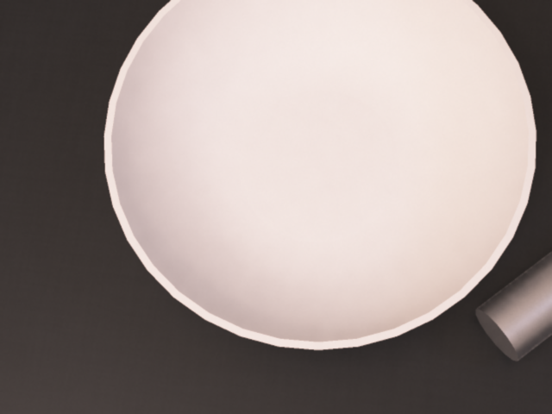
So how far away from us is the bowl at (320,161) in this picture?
448 millimetres.
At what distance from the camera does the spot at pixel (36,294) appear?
442 millimetres.
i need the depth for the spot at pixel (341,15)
453 millimetres.
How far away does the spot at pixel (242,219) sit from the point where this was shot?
442 millimetres.
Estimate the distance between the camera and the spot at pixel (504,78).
419 millimetres.
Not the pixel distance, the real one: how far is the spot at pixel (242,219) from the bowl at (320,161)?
44 millimetres.
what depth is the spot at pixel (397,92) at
454 millimetres.
